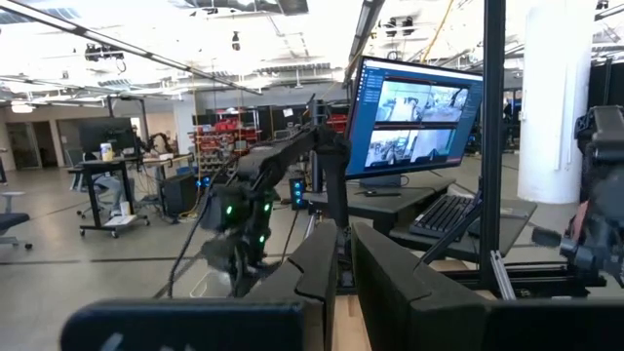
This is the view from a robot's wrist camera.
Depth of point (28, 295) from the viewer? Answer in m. about 2.246 metres
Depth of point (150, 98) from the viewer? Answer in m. about 4.672 metres
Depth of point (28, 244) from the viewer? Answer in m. about 3.034 metres
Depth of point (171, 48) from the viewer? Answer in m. about 4.167 metres
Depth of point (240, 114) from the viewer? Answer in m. about 4.551 metres
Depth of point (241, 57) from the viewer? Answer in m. about 4.417 metres
